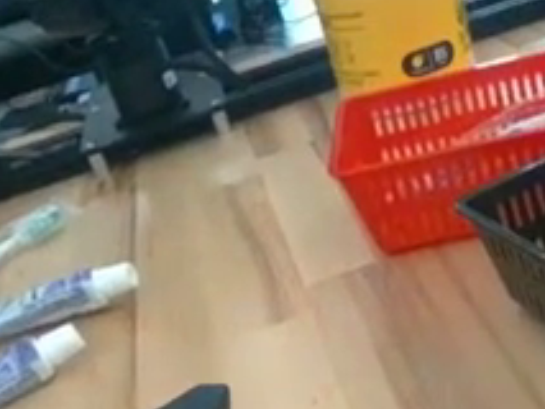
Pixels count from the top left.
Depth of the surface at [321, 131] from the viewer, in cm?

63.5 centimetres

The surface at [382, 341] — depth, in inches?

14.7 inches

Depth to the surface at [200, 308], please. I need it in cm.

45.3 centimetres

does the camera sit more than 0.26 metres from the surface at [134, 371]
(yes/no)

Yes

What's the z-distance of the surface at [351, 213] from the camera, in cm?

49.9 centimetres

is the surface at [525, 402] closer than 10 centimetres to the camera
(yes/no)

No

